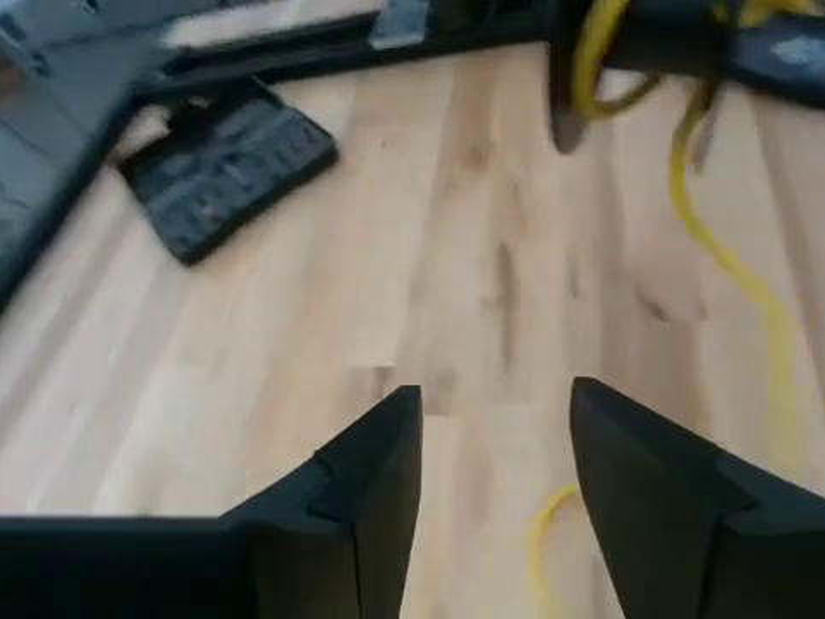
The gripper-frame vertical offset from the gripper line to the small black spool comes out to 70 mm up.
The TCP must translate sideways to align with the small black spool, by 38 mm to the right.
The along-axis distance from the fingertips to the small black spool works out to 32 mm.
